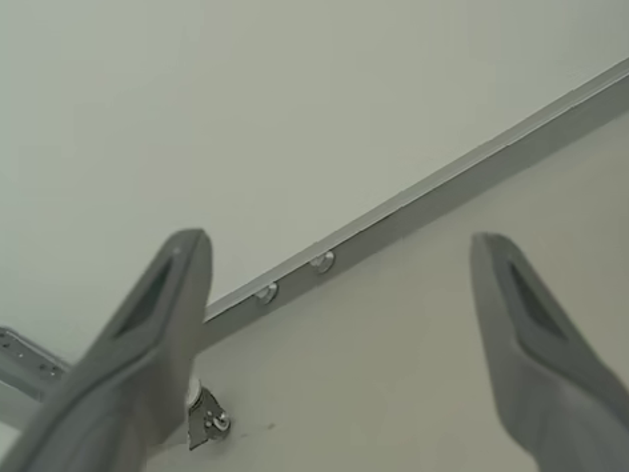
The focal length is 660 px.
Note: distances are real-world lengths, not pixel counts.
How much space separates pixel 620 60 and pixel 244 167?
42.6cm

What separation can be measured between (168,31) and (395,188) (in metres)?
0.318

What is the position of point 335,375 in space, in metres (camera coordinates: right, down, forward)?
(0.025, 0.165, 0.785)

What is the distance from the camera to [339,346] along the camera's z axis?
810 mm

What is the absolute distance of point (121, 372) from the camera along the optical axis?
8.2 cm

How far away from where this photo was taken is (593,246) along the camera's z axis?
666 millimetres

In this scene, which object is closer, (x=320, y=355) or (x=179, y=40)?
(x=179, y=40)

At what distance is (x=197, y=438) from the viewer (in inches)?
31.39

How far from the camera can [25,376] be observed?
910 mm

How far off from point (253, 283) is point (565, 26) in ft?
1.608

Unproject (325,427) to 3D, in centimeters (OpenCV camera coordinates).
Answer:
(1.4, 21.4, 74.7)

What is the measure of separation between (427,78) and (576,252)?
9.38 inches

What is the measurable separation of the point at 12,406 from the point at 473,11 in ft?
2.317

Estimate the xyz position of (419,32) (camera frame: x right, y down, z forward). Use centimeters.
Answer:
(10.7, -20.7, 65.4)

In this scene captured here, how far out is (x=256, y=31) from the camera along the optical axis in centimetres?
64.5

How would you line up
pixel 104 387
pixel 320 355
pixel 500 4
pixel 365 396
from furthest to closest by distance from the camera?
pixel 320 355 → pixel 365 396 → pixel 500 4 → pixel 104 387

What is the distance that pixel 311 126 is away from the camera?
720mm

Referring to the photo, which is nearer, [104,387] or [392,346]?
[104,387]

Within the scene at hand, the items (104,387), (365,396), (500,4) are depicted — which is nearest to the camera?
(104,387)

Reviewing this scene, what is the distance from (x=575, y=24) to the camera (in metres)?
0.653

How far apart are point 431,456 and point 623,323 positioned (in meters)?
0.218

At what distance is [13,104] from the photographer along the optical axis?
68.4cm

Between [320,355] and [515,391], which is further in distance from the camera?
[320,355]
